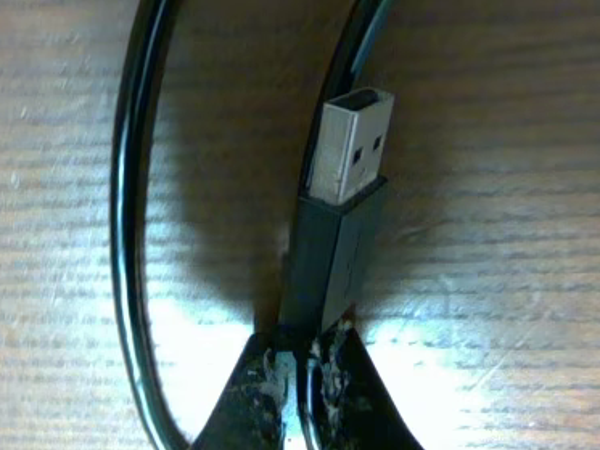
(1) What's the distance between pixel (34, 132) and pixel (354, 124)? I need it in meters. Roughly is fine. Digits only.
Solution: 0.05
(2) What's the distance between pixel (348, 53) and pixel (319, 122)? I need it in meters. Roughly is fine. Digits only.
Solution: 0.01
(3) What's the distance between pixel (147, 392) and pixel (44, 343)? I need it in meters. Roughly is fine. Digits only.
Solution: 0.02
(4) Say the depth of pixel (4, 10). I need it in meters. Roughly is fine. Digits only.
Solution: 0.07
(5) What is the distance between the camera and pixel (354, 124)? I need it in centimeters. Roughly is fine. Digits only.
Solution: 7
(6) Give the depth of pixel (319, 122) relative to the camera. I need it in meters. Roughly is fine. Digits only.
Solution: 0.07
